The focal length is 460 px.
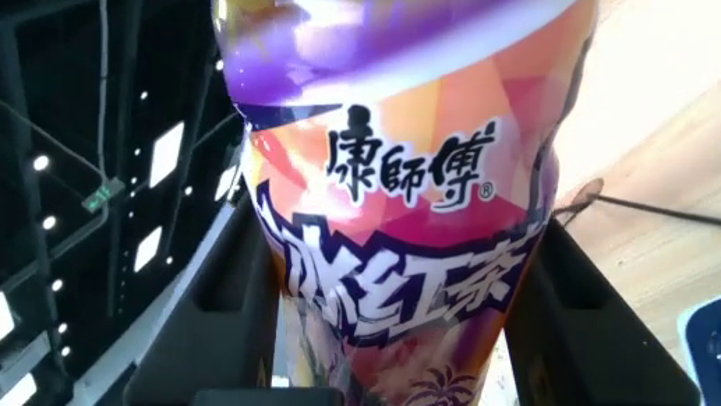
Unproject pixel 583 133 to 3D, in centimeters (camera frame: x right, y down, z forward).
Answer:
(25.2, -7.9, 51.9)

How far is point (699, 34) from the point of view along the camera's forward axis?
16.41 inches

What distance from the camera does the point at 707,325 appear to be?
0.925 ft

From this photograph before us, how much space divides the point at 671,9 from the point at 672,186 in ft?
0.539

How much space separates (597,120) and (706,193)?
0.559 feet

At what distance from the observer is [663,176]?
16.41 inches

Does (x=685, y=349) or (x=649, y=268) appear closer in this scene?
(x=685, y=349)

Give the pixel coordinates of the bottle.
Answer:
(410, 205)

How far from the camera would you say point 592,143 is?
1.706ft

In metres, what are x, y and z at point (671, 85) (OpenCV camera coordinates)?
(0.306, -0.116, 0.451)

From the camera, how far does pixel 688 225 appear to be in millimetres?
352

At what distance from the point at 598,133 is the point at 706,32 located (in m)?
0.133

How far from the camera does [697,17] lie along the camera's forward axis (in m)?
0.409

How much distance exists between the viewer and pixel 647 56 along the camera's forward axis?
446 mm

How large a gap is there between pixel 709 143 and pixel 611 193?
10.3 centimetres

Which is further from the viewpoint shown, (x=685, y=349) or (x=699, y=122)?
(x=699, y=122)

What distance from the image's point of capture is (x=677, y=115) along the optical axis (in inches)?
18.15

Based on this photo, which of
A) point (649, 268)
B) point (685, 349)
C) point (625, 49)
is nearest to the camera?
point (685, 349)
